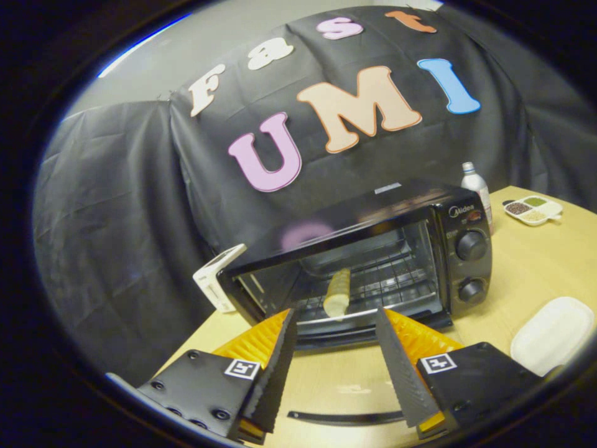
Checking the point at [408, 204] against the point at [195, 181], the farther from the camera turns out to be the point at [195, 181].
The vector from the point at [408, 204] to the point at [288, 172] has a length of 611 mm.
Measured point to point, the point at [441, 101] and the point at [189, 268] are 1330 mm apart.
